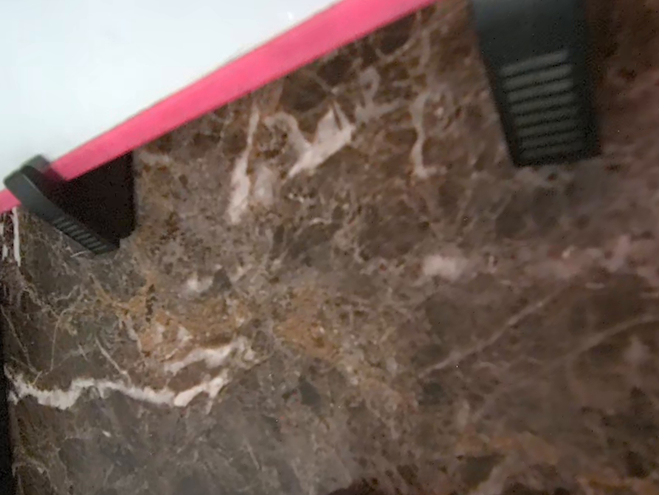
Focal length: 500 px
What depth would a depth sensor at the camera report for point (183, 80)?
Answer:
11.0 centimeters from the camera.
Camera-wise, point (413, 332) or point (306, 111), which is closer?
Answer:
I'd say point (413, 332).
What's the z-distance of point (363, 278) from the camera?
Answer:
I'd estimate 10.9 centimeters.
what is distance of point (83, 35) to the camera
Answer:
Point (83, 35) sits about 11.0 centimeters away.
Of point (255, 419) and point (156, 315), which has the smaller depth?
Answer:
Should be point (255, 419).
